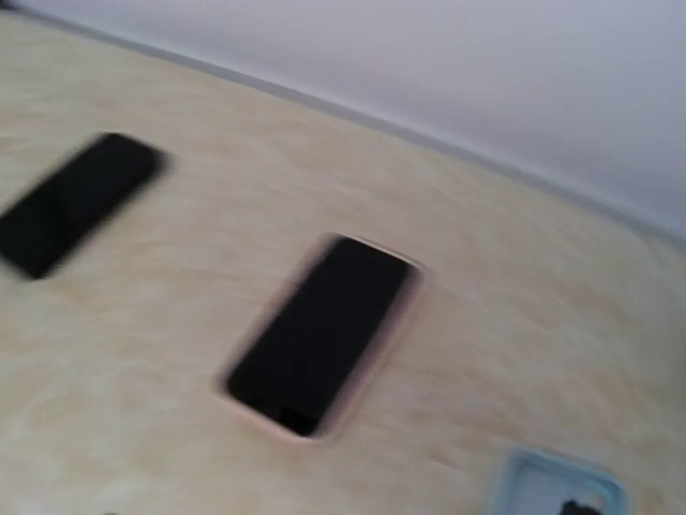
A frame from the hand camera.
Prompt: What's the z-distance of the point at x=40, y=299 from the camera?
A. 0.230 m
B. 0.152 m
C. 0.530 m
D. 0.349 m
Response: D. 0.349 m

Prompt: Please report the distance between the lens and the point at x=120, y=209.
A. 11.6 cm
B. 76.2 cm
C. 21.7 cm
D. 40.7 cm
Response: D. 40.7 cm

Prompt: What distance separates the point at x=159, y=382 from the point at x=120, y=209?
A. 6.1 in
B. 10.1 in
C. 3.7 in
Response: A. 6.1 in

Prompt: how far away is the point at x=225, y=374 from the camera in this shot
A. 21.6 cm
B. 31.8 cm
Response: B. 31.8 cm

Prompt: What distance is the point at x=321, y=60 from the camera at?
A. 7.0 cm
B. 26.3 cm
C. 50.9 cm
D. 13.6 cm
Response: C. 50.9 cm

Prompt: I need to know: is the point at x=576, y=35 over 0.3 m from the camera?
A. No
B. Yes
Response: B. Yes

